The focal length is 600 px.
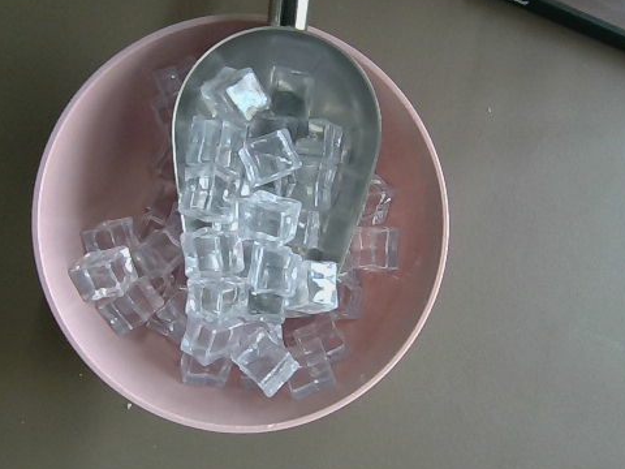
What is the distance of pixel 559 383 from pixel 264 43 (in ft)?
1.01

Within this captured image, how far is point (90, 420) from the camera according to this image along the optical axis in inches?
14.22

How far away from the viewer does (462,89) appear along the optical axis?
0.41m

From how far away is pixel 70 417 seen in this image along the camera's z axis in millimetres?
359

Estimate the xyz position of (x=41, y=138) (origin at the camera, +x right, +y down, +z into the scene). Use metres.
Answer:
(-0.164, -0.058, 0.360)

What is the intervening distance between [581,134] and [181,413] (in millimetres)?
328

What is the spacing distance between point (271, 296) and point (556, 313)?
0.741 ft

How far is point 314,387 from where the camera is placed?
308mm

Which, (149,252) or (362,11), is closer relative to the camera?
(149,252)

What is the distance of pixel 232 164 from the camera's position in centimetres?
28.8

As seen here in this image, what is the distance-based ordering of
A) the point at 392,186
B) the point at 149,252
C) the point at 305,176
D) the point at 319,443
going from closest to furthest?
the point at 305,176, the point at 149,252, the point at 392,186, the point at 319,443

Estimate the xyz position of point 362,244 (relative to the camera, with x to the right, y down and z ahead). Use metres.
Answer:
(0.028, 0.006, 0.343)

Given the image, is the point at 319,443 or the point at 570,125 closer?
the point at 319,443

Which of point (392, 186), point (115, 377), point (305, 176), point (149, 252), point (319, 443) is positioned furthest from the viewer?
point (319, 443)

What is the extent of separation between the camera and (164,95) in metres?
0.32

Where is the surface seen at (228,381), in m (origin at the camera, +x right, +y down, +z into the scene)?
(-0.046, 0.080, 0.324)

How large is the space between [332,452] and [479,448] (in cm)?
10.2

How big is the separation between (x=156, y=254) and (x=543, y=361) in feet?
0.90

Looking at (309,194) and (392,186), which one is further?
(392,186)

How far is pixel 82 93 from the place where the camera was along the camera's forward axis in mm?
272

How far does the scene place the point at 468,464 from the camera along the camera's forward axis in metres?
0.41

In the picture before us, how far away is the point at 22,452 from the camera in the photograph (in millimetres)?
353

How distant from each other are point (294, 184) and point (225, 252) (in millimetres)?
47
